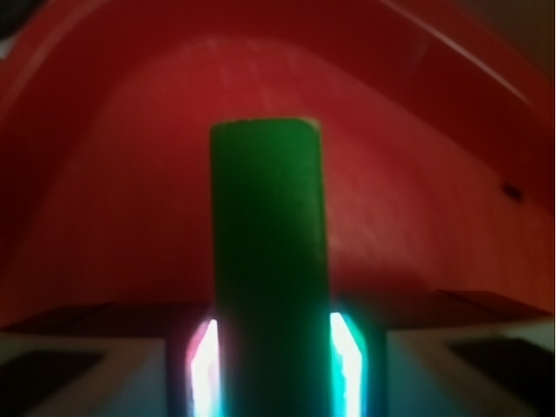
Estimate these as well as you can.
1. How far off is pixel (554, 209) from whoever took this picture? (Unit: cm) Round it. Just the number.
8
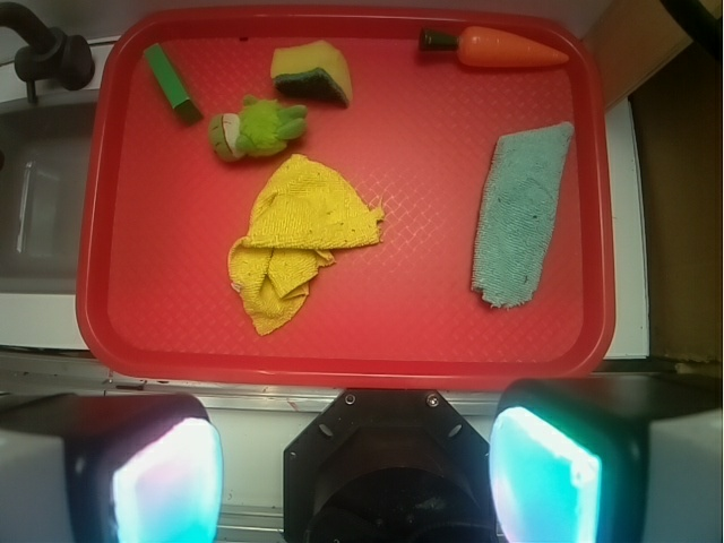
2. How far off is pixel (493, 181) from whoever took this picture? (Unit: cm) Round it. Just the number.
29
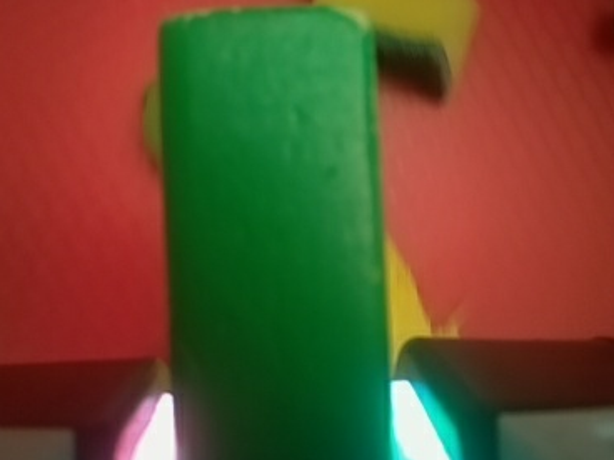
3. How far off is pixel (95, 267) from whoever took this picture? (Unit: cm) Round it. Just the number.
21
